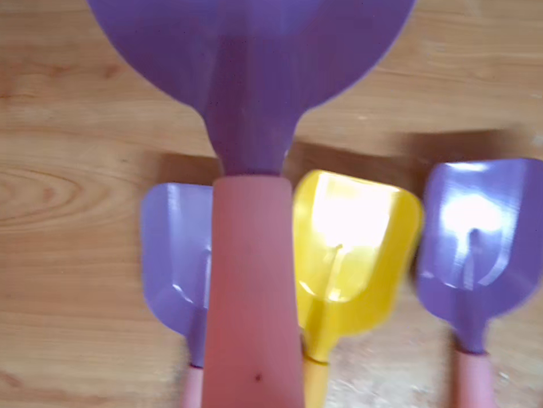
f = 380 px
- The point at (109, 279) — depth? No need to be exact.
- 0.23 m.
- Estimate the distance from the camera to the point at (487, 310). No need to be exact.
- 0.22 m.
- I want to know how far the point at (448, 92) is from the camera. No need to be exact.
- 0.23 m.
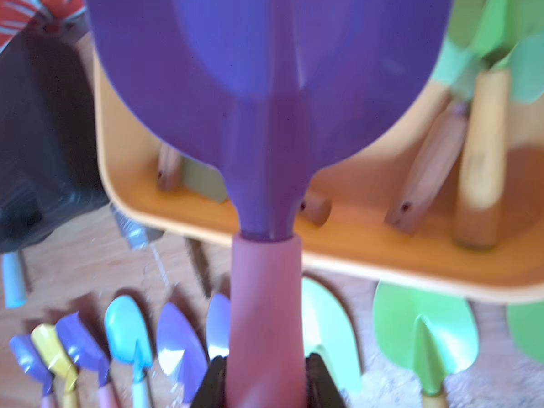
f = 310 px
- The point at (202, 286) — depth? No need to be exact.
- 0.32 m.
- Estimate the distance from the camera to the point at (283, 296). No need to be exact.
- 0.07 m.
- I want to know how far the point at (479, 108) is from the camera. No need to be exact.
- 0.19 m.
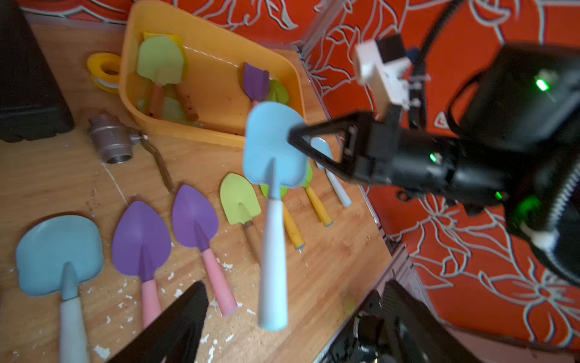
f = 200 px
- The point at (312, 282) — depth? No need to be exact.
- 0.46 m.
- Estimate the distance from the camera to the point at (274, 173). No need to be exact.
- 0.22 m.
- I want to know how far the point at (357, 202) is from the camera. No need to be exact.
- 0.62 m.
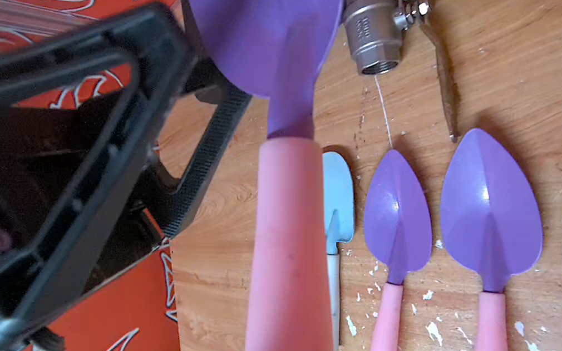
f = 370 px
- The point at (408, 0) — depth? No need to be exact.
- 0.31 m.
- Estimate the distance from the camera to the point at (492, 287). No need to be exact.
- 0.26 m.
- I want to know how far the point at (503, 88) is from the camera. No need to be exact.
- 0.27 m.
